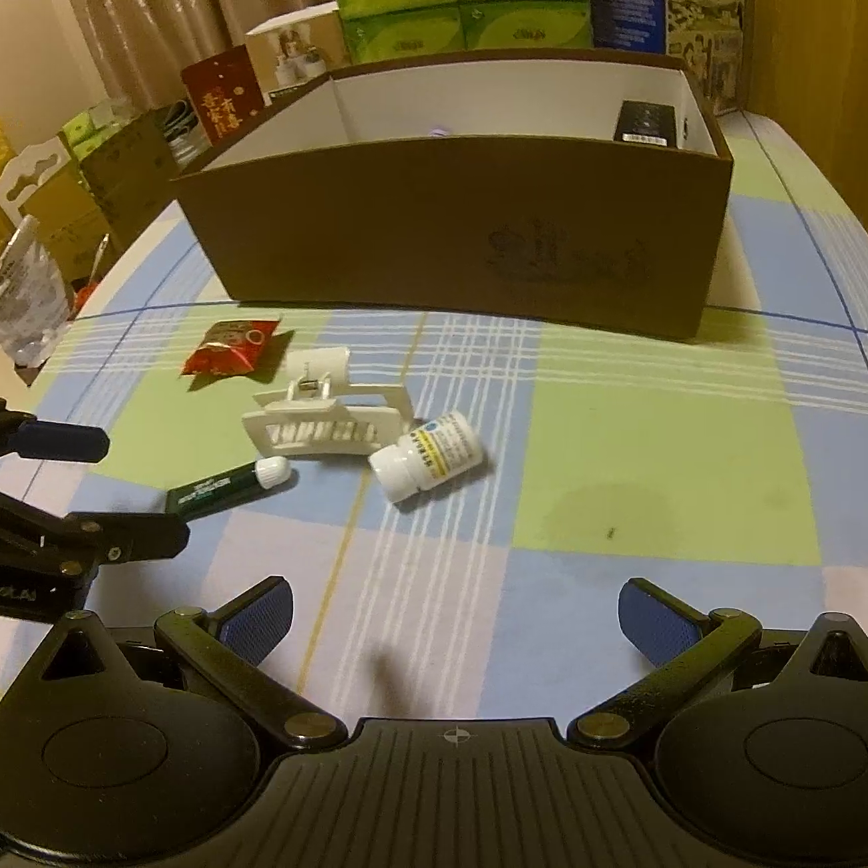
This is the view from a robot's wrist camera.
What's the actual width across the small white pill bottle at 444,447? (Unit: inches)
approx. 1.0 in
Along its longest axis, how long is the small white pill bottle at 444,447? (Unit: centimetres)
approx. 4.7 cm
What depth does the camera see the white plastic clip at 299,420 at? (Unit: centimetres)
approx. 22.8 cm
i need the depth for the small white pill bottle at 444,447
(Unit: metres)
approx. 0.217 m
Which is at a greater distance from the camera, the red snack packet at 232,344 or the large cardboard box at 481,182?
the red snack packet
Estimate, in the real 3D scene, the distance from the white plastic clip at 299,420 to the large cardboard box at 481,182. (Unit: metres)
approx. 0.146 m
